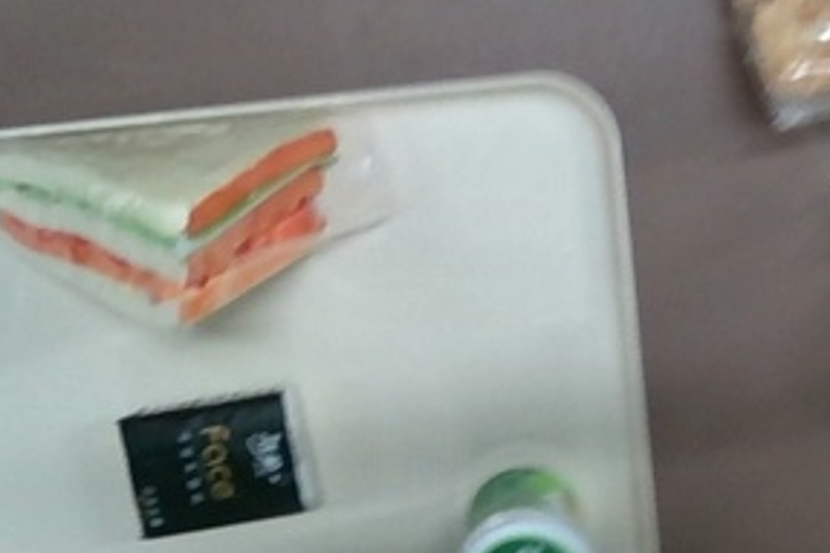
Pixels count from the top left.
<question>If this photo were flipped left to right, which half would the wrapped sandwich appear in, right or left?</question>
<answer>right</answer>
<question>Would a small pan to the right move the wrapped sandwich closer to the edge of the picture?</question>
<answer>yes</answer>
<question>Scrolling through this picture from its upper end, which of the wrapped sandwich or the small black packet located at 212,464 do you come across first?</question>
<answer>the wrapped sandwich</answer>
